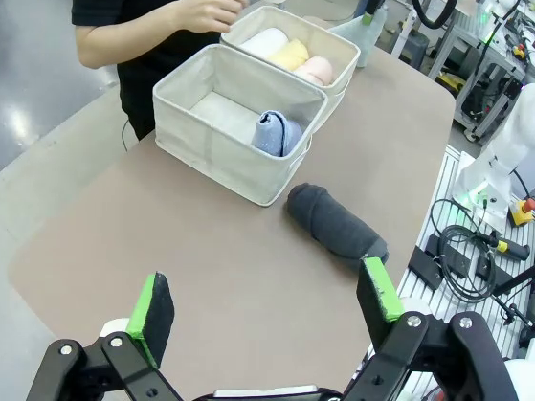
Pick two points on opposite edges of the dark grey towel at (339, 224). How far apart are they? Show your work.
Actual size ≈ 7.4 cm
Edges: (322, 244), (350, 212)
Size in pixels = sqrt((350 - 322)^2 + (244 - 212)^2) = 43 px
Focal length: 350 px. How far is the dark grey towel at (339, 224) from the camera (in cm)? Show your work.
Depth = focal length * actual size / size in pixels = 350 * 7.4 / 43 = 60.2 cm
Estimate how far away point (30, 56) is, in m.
2.195
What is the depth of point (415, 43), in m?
2.194
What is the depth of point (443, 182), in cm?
93.7
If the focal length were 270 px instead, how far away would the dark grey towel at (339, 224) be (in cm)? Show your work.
Depth = focal length * actual size / size in pixels = 270 * 7.4 / 43 = 46.5 cm
